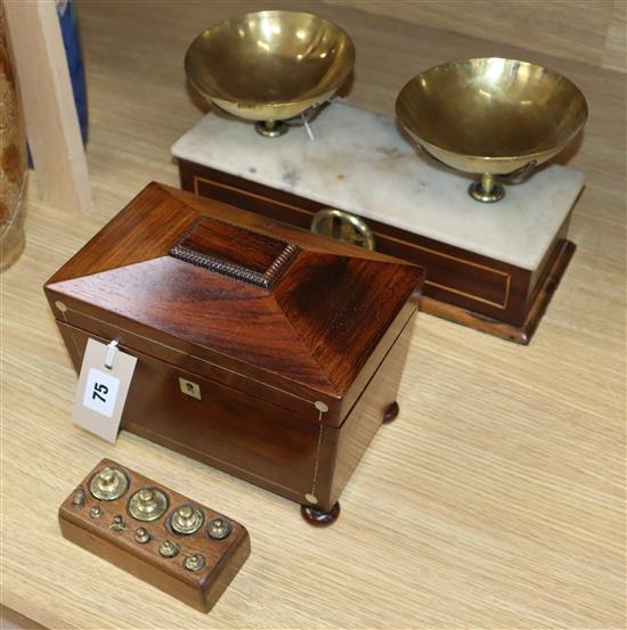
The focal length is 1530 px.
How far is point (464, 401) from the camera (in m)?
1.258
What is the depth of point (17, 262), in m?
1.372
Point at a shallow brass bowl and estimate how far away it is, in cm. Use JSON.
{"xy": [491, 114], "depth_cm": 128.6}
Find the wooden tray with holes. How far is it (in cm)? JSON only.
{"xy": [154, 534], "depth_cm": 110.1}
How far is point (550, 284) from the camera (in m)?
1.337
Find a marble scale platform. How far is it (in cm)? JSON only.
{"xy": [398, 207], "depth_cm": 128.1}
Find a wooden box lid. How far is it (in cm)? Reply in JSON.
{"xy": [239, 299], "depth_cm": 111.2}
